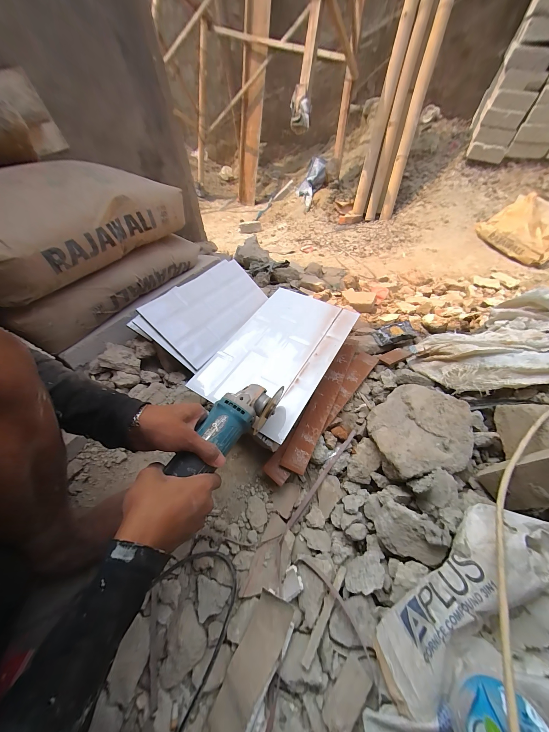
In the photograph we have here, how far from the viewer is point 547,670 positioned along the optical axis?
0.248 m

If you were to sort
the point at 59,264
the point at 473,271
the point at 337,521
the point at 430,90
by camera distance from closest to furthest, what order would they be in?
the point at 337,521 < the point at 59,264 < the point at 473,271 < the point at 430,90

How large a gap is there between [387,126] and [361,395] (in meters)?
1.962

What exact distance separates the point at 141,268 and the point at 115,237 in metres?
0.094

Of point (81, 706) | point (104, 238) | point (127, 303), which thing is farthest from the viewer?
point (127, 303)

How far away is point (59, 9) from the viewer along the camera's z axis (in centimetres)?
64.1

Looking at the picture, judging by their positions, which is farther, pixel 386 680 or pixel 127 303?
pixel 127 303

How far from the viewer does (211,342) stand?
642mm

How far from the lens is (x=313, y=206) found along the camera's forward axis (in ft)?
5.858

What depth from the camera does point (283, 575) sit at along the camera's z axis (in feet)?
1.278

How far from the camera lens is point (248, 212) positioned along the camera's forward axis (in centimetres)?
235.4

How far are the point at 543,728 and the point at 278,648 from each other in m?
0.273

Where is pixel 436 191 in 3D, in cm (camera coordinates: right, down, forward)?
(106.2, -114.1, 155.5)

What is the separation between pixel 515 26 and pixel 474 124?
16.30 inches

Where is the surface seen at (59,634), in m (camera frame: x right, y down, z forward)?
(-0.179, 0.223, 0.198)

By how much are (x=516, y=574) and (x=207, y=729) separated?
1.464 ft

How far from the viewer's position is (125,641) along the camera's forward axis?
367 mm

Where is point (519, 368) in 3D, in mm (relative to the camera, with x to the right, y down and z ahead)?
(449, 4, 436)

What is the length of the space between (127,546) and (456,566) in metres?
0.372

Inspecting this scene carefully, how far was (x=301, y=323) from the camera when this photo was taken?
61.2 cm

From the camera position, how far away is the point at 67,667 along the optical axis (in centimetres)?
18.8

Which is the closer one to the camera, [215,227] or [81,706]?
[81,706]

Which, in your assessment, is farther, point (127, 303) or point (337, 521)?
point (127, 303)
